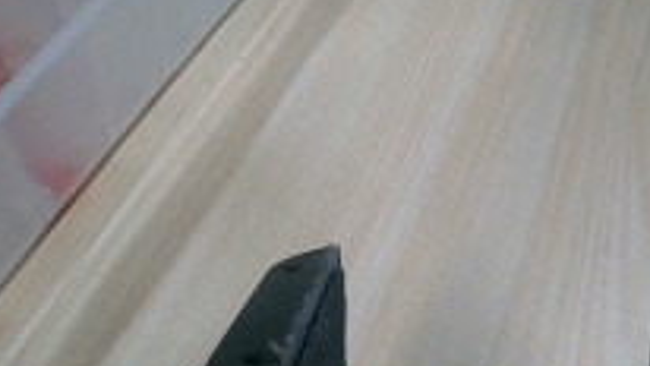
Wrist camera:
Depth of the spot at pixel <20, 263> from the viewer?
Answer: 0.178 m.
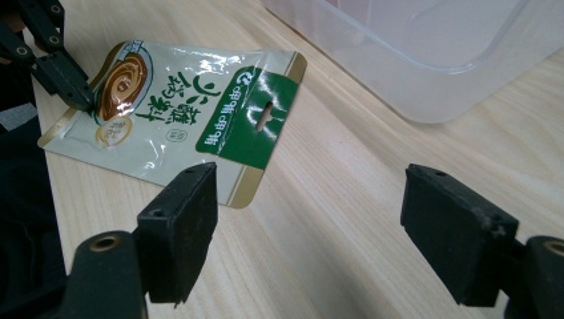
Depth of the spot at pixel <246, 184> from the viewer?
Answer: 0.172 m.
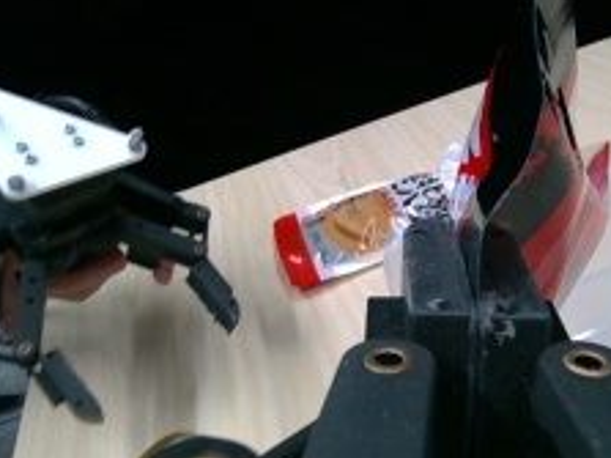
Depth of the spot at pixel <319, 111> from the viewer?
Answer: 1.166 m.
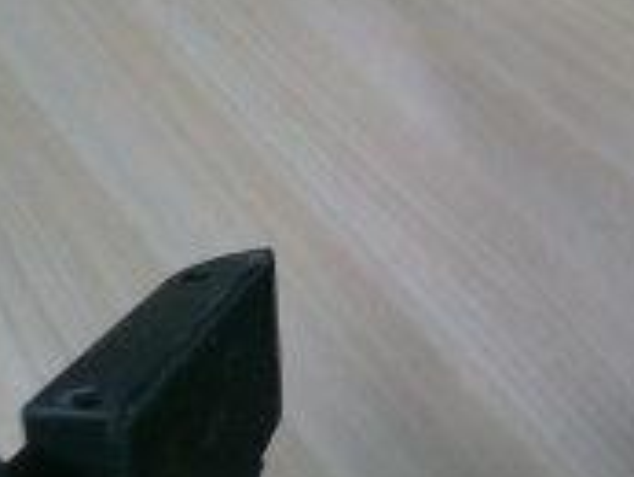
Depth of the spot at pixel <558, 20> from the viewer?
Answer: 0.178 m.
